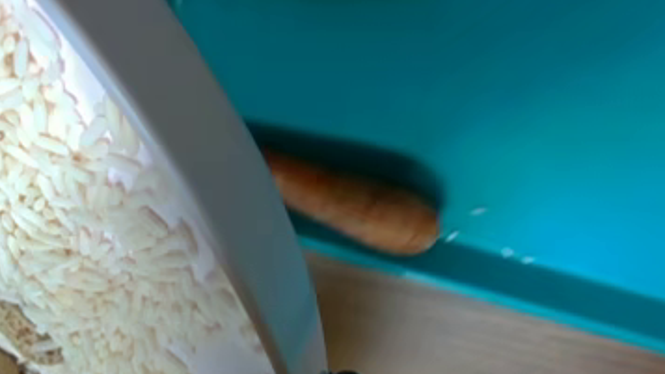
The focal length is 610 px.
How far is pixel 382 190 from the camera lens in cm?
26.9

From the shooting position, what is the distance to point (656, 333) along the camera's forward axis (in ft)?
0.876

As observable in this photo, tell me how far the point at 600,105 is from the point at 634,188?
1.50 inches

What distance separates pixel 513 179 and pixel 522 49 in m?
0.055

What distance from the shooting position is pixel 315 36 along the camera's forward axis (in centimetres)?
25.4

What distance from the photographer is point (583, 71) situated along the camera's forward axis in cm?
22.7

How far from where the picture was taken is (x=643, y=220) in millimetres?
246

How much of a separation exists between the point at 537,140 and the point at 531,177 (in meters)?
0.017

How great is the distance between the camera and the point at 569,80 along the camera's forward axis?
0.231m

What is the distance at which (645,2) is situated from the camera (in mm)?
211

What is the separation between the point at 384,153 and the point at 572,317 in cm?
11.4

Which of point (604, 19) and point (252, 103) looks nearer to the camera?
point (604, 19)

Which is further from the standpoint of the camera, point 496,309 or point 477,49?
point 496,309

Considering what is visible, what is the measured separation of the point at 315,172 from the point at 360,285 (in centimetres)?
7.0

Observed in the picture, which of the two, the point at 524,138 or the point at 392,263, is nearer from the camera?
the point at 524,138

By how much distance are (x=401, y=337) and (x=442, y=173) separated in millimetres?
101

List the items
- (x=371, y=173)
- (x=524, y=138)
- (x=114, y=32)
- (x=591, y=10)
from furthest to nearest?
(x=371, y=173) → (x=524, y=138) → (x=591, y=10) → (x=114, y=32)

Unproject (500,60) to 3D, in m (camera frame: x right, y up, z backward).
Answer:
(0.065, 0.049, -0.235)

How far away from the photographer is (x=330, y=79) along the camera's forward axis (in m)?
0.261

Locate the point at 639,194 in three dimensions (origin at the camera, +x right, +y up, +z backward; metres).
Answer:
(0.122, -0.003, -0.242)

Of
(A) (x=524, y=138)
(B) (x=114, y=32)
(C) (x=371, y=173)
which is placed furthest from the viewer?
(C) (x=371, y=173)

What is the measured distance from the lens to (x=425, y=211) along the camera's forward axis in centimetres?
26.5

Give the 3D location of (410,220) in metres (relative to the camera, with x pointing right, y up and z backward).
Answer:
(0.034, -0.014, -0.263)
